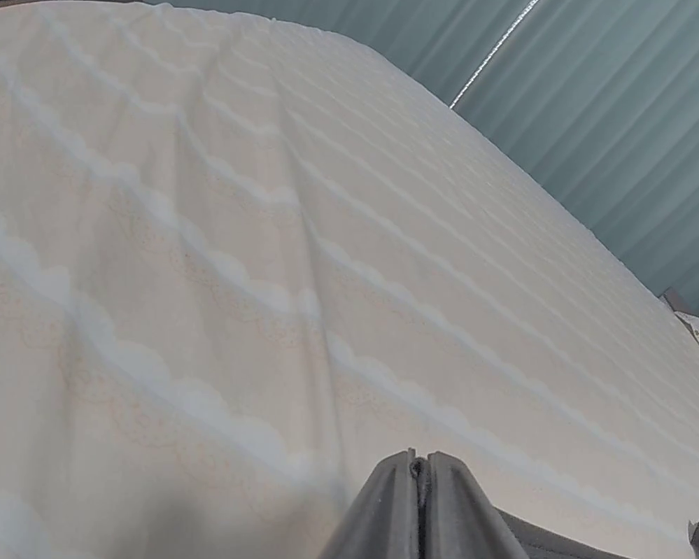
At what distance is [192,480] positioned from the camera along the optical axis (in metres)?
0.123

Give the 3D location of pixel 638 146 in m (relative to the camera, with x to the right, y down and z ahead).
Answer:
(1.161, -0.558, 1.133)

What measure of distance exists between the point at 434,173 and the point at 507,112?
1085 mm

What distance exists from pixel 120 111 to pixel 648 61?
1671 millimetres

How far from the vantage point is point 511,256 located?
1.423 ft

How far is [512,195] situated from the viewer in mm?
675

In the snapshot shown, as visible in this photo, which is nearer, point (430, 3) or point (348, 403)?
point (348, 403)

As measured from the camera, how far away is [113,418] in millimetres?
123

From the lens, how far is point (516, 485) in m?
0.191

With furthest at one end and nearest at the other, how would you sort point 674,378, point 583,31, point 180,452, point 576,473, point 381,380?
point 583,31 > point 674,378 > point 576,473 > point 381,380 > point 180,452

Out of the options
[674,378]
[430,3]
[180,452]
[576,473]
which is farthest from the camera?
[430,3]

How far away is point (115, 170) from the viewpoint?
0.199m

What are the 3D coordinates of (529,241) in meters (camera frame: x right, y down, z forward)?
(0.279, -0.060, 0.520)

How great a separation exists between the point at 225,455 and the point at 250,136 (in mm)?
255

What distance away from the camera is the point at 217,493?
0.124m

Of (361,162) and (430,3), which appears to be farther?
(430,3)

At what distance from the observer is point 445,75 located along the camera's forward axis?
1.313 m

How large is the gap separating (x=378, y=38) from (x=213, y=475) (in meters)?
1.635

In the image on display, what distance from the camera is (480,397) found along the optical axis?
230mm

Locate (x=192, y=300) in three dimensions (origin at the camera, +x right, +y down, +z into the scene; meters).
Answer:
(-0.077, 0.010, 0.174)

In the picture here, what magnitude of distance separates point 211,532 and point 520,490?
0.177 m

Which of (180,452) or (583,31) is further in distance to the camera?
(583,31)

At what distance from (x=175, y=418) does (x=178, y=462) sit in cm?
1.7
